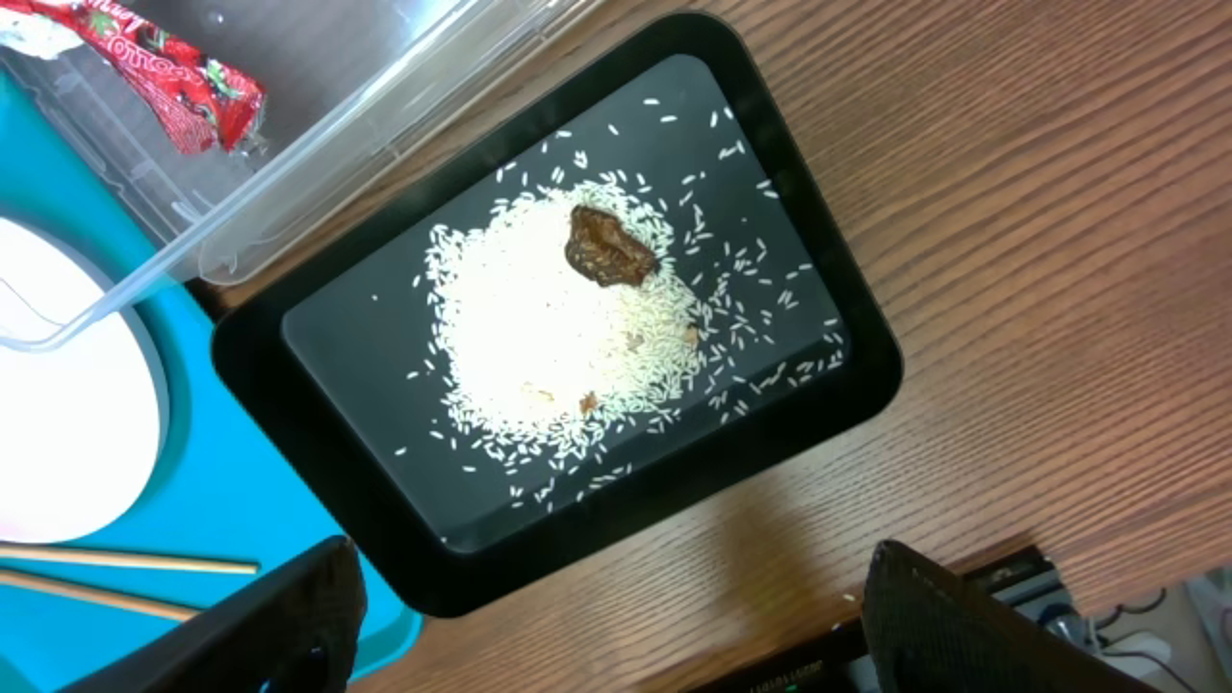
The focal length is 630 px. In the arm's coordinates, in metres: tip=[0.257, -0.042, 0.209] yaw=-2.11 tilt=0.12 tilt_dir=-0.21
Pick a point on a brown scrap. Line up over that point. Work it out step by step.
Brown scrap: pixel (609, 256)
Going straight down, the gripper lands at: (630, 283)
Offset right in the image ≈ -0.010 m
Offset up in the image ≈ 0.013 m
Image right, in the arm's axes = (cos(yaw), sin(yaw)) = (cos(-2.11), sin(-2.11)) = (-0.513, -0.858)
Image up, in the arm's axes = (-sin(yaw), cos(yaw)) = (0.858, -0.513)
Move = offset right × image right + offset up × image up = -0.010 × (-0.513, -0.858) + 0.013 × (0.858, -0.513) = (0.016, 0.002) m
Target = tip + move = (0.257, -0.042) + (0.016, 0.002) = (0.273, -0.040) m
Distance to move = √(0.016² + 0.002²) = 0.016 m
Lined up already (within 0.02 m)? 0.016 < 0.02, so yes
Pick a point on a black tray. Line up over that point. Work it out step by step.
Black tray: pixel (318, 347)
Going straight down, the gripper lands at: (630, 283)
Offset right in the image ≈ -0.162 m
Offset up in the image ≈ -0.040 m
Image right, in the arm's axes = (cos(yaw), sin(yaw)) = (cos(-2.11), sin(-2.11)) = (-0.513, -0.858)
Image up, in the arm's axes = (-sin(yaw), cos(yaw)) = (0.858, -0.513)
Move = offset right × image right + offset up × image up = -0.162 × (-0.513, -0.858) + (-0.040) × (0.858, -0.513) = (0.049, 0.160) m
Target = tip + move = (0.257, -0.042) + (0.049, 0.160) = (0.306, 0.118) m
Distance to move = √(0.049² + 0.160²) = 0.167 m
Lined up already (within 0.02 m)? 0.167 ≥ 0.02, so no
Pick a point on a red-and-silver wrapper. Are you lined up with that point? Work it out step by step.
Red-and-silver wrapper: pixel (203, 97)
Going straight down, the gripper lands at: (630, 283)
Offset right in the image ≈ -0.167 m
Offset up in the image ≈ 0.080 m
Image right, in the arm's axes = (cos(yaw), sin(yaw)) = (cos(-2.11), sin(-2.11)) = (-0.513, -0.858)
Image up, in the arm's axes = (-sin(yaw), cos(yaw)) = (0.858, -0.513)
Move = offset right × image right + offset up × image up = -0.167 × (-0.513, -0.858) + 0.080 × (0.858, -0.513) = (0.154, 0.102) m
Target = tip + move = (0.257, -0.042) + (0.154, 0.102) = (0.411, 0.060) m
Distance to move = √(0.154² + 0.102²) = 0.185 m
Lined up (within 0.02 m)? 0.185 ≥ 0.02, so no
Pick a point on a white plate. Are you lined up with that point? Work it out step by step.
White plate: pixel (83, 393)
Going straight down, the gripper lands at: (630, 283)
Offset right in the image ≈ -0.296 m
Offset up in the image ≈ -0.066 m
Image right, in the arm's axes = (cos(yaw), sin(yaw)) = (cos(-2.11), sin(-2.11)) = (-0.513, -0.858)
Image up, in the arm's axes = (-sin(yaw), cos(yaw)) = (0.858, -0.513)
Move = offset right × image right + offset up × image up = -0.296 × (-0.513, -0.858) + (-0.066) × (0.858, -0.513) = (0.095, 0.288) m
Target = tip + move = (0.257, -0.042) + (0.095, 0.288) = (0.352, 0.246) m
Distance to move = √(0.095² + 0.288²) = 0.303 m
Lined up (within 0.02 m)? 0.303 ≥ 0.02, so no
